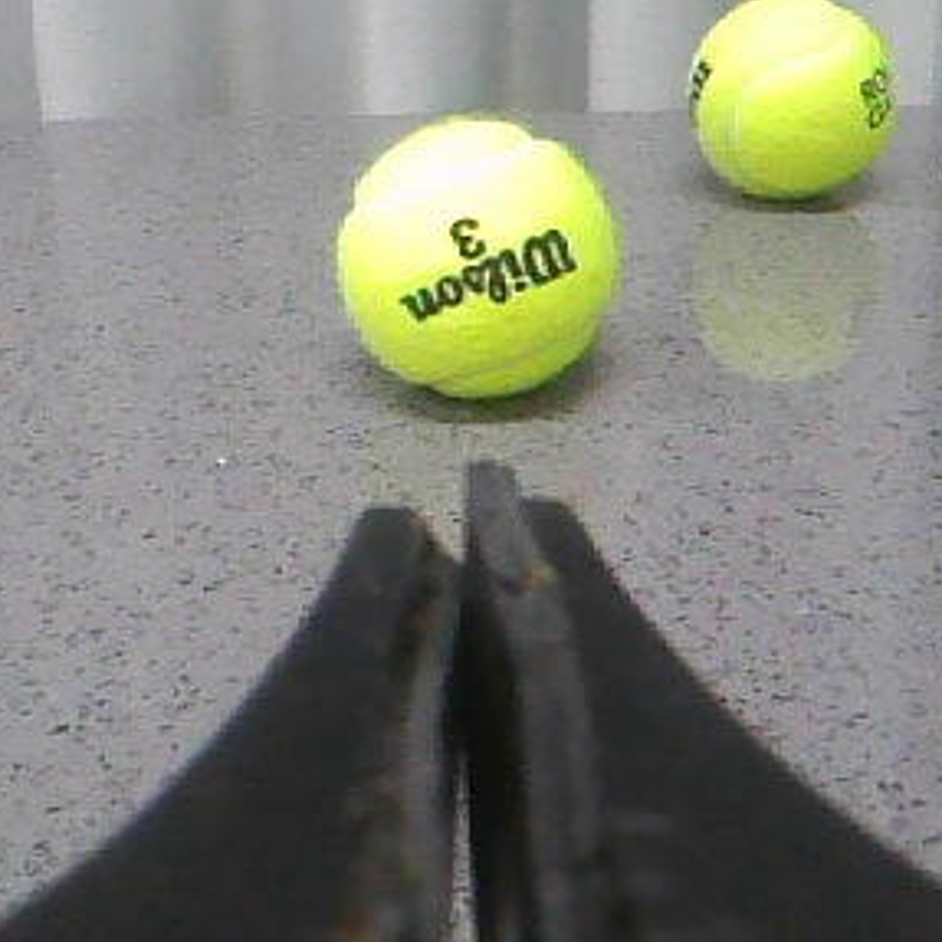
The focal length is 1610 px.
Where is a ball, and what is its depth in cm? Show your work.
Pixel: (477, 251)
Edges: (339, 257), (615, 257)
Size in the image = 615 − 339 = 276 px
Physical size ≈ 6.4 cm
Depth = focal length × physical size ÷ size in the image = 1610 × 6.4 ÷ 276 = 37.3 cm
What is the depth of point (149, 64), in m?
0.66
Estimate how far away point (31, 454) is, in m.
0.37
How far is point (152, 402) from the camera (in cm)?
39.2
